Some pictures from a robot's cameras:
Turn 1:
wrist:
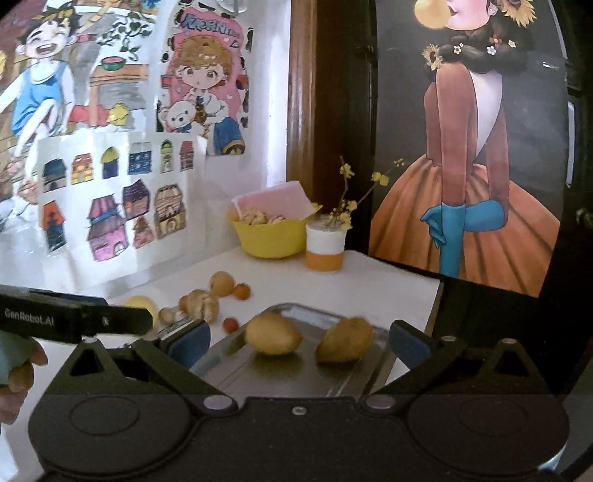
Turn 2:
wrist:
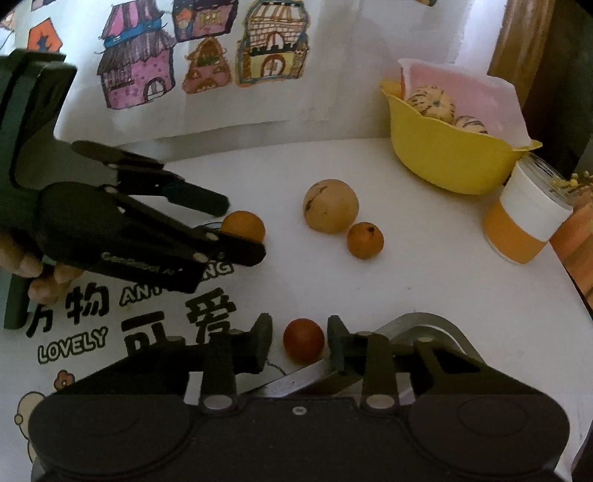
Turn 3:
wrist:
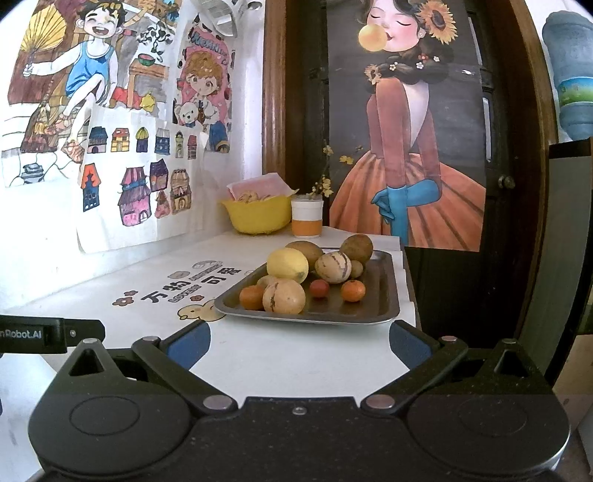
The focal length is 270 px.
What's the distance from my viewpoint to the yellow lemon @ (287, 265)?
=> 364 mm
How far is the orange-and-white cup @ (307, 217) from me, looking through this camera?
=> 683 mm
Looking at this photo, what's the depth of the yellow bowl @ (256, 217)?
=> 685 mm
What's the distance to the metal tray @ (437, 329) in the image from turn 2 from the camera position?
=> 168 mm
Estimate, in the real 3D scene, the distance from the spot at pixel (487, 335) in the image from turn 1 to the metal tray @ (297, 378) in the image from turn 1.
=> 752 mm
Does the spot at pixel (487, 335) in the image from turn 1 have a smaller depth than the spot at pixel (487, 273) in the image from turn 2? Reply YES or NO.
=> NO
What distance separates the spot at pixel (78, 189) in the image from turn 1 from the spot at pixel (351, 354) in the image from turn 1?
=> 468 mm
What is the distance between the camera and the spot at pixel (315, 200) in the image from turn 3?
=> 679 mm
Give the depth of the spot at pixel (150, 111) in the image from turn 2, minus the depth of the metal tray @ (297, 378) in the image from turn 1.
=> -82 mm
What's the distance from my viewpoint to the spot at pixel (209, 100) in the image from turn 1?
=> 514 mm
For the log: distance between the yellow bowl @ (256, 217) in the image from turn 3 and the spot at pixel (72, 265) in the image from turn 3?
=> 447 mm
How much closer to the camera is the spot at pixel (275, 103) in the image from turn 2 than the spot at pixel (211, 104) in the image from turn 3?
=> 365 mm
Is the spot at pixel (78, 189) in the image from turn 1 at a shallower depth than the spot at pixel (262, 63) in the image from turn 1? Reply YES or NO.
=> YES
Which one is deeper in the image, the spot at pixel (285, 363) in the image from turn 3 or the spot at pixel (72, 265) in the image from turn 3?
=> the spot at pixel (72, 265) in the image from turn 3
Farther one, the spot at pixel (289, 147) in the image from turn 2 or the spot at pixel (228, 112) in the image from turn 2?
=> the spot at pixel (289, 147) in the image from turn 2
